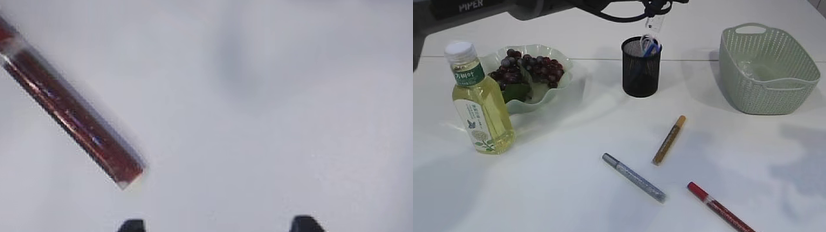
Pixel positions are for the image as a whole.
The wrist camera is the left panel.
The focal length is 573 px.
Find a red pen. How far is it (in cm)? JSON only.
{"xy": [47, 88], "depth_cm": 29.5}
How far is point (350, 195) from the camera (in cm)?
27.0
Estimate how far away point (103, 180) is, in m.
0.309
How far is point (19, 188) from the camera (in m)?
0.326
